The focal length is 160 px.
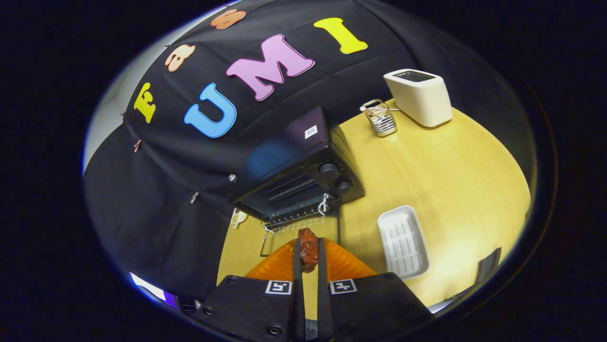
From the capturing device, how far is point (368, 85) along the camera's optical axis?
1.976 ft

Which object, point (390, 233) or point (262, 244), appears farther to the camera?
point (262, 244)

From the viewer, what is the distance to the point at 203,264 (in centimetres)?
75.2

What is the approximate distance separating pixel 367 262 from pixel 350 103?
76.1 centimetres

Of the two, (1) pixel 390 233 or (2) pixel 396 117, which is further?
(2) pixel 396 117

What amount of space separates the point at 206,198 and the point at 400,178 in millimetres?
1236

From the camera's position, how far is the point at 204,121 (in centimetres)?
71.5

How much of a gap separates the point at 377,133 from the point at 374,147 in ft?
0.198

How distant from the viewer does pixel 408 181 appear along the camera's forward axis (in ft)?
1.027

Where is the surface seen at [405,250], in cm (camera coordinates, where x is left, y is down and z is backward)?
(-18.0, 15.5, -21.5)

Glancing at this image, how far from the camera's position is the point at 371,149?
1.522 ft

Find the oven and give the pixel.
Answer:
[294, 175]

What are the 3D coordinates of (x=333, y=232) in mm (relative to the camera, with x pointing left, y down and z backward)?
(-61, 154, -357)

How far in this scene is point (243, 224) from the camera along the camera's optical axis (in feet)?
2.175

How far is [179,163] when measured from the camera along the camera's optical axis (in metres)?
0.879

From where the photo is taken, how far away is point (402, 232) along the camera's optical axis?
0.243 m

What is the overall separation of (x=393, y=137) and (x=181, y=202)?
4.530ft

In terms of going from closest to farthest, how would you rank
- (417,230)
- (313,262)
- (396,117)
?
1. (313,262)
2. (417,230)
3. (396,117)
